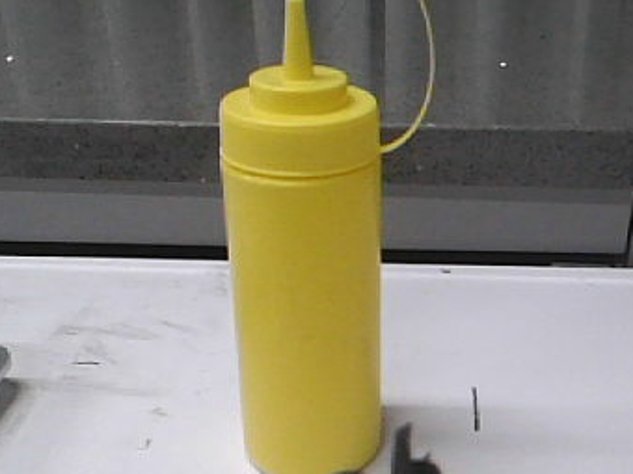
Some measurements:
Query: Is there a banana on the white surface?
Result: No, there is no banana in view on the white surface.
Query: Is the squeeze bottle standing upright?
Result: Yes, the squeeze bottle is standing upright.
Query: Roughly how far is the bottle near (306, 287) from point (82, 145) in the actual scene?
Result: 28.0 centimeters
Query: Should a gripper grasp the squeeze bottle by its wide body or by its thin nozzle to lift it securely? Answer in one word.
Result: Body
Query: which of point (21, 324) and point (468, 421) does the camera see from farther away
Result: point (21, 324)
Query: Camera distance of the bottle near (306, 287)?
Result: 35.4 centimeters
